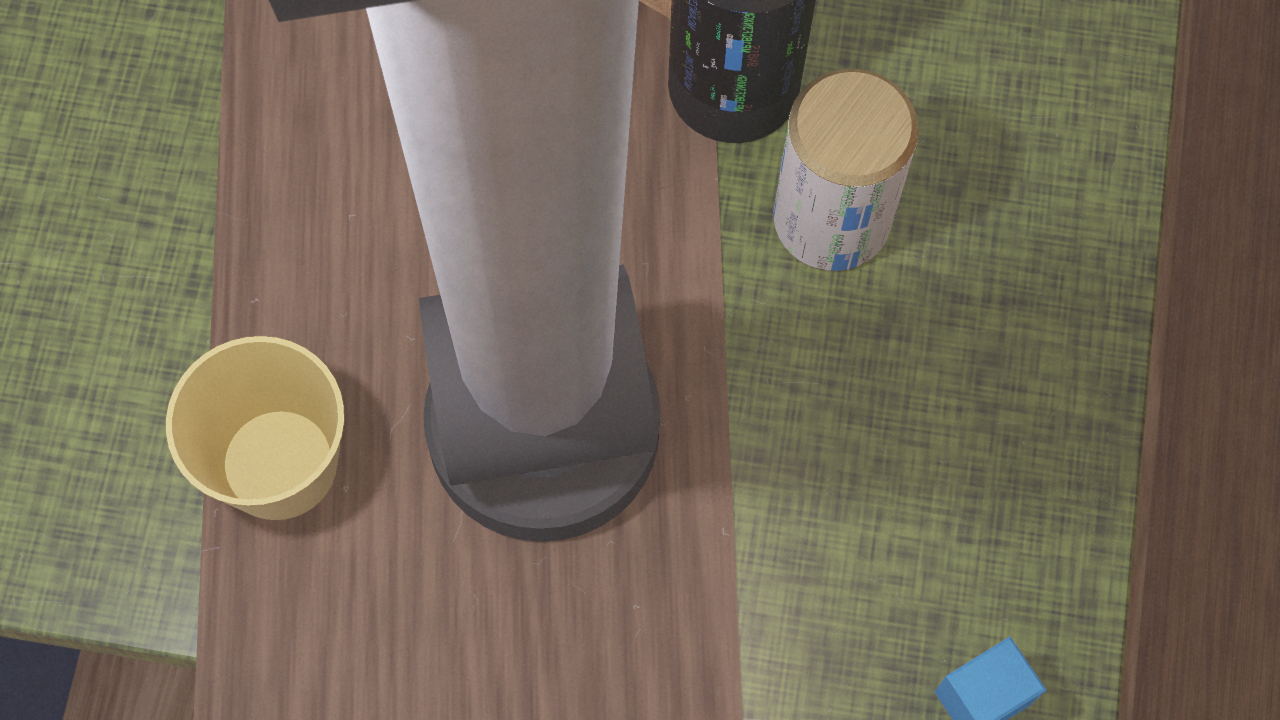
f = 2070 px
how far the cup seen at (258,426) from the can seen at (843,168)
I need it in m. Use a full sentence.
Measured point to point, the cup seen at (258,426) and the can seen at (843,168) are 0.342m apart.
Give the depth of the block seen at (991,685) relative to the camera. I need it in m. Tell me briefly.
The block seen at (991,685) is at a depth of 1.032m.
I want to know how far the spot at pixel (603,516) is from the camera. I need it in m. Use a full sentence.
Measured from the camera, the spot at pixel (603,516) is 1.083m away.
Give the depth of the can seen at (843,168) relative to the camera. I need it in m. Use a full sentence.
The camera is separated from the can seen at (843,168) by 1.042m.
Is the distance from the camera to the cup seen at (258,426) greater than the distance to the spot at pixel (586,315)? (yes/no)
Yes.
Measure the straight-line distance from the spot at pixel (559,496) to the block seen at (991,685). I need it in m. Use a full sentence.
The spot at pixel (559,496) and the block seen at (991,685) sit about 0.238m from each other.
